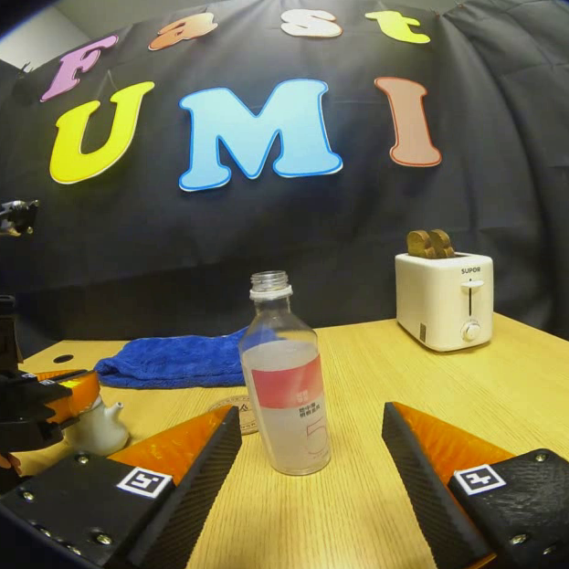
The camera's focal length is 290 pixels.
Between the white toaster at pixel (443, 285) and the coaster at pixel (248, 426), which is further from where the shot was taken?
white toaster
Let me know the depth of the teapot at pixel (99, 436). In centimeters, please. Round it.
19
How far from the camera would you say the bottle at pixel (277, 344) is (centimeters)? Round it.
18
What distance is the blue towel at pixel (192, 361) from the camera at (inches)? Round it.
16
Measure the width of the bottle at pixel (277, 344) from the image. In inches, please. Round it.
2
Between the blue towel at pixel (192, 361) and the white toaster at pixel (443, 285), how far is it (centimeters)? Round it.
39
